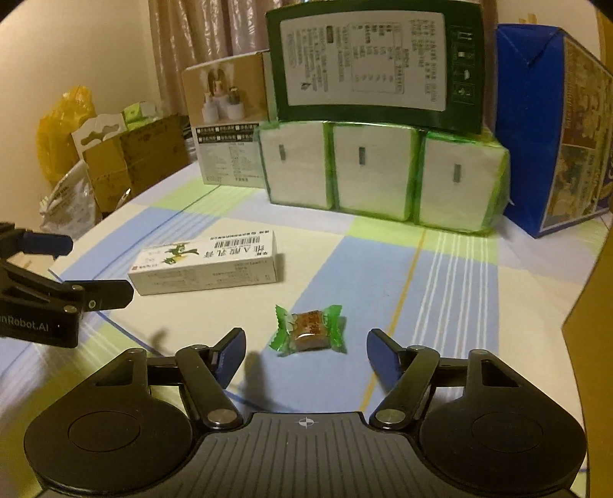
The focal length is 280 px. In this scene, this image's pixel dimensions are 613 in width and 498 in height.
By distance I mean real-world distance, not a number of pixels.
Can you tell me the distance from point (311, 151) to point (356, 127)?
0.176 feet

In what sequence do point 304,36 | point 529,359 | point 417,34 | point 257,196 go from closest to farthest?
1. point 529,359
2. point 417,34
3. point 304,36
4. point 257,196

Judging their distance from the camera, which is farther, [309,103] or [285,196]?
[285,196]

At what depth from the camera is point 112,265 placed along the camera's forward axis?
267 millimetres

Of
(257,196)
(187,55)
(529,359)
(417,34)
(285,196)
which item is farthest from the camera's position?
(187,55)

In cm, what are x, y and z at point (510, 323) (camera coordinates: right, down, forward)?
(14.7, 4.2, 16.4)

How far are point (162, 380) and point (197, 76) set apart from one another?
37.0 cm

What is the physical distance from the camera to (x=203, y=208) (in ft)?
1.130

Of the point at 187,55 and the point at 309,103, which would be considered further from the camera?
the point at 187,55

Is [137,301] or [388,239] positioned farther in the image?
[388,239]

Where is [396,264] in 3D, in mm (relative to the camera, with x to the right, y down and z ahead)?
(75, -1, 228)

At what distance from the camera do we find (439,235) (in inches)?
10.06

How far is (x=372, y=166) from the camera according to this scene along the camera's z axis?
0.843 feet

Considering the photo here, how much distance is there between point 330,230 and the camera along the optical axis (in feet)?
0.909

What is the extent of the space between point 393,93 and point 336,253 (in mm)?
153

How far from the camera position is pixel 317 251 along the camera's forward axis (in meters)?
0.253

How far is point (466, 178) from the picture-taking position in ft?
0.728

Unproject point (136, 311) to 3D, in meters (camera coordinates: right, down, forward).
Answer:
(-0.141, 0.039, 0.210)

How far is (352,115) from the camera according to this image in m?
0.239

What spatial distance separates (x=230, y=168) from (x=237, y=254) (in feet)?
0.686

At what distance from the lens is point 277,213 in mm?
314

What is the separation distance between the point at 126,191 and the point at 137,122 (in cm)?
41.2

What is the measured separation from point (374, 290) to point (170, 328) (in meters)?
0.154
